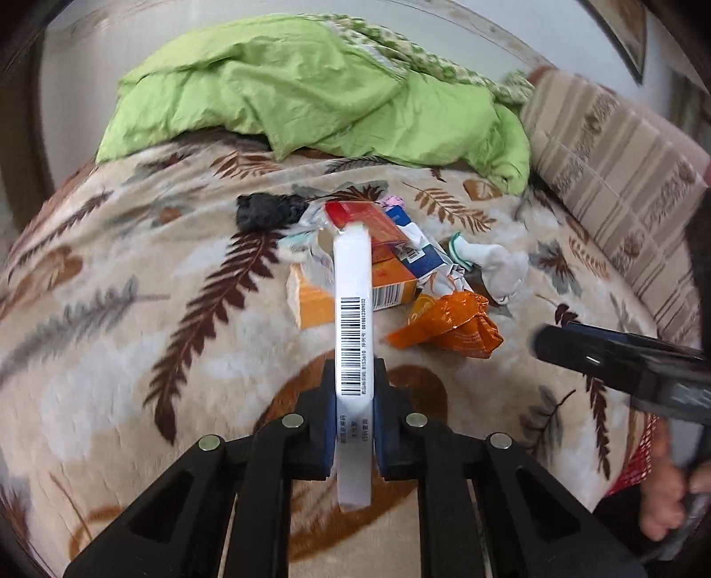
So how far away from us is pixel (140, 252) in this picture?
[A] 21.7 cm [B] 39.7 cm
Answer:
[A] 21.7 cm
How do pixel (308, 452) and pixel (562, 235) compare, which is closer to the camera?
[A] pixel (562, 235) [B] pixel (308, 452)
Answer:
[B] pixel (308, 452)
Camera distance of pixel (530, 287)?
[A] 16.2 cm [B] 8.7 cm [C] 55.5 cm [D] 29.9 cm
Answer:
[D] 29.9 cm
How much distance separates the camera from pixel (375, 510)?
[A] 55.3 cm [B] 25.3 cm [C] 11.6 cm [D] 5.3 cm
Answer:
[C] 11.6 cm
Estimate depth: pixel (300, 254).
[A] 44.6 cm [B] 30.2 cm [C] 20.5 cm
Answer:
[C] 20.5 cm
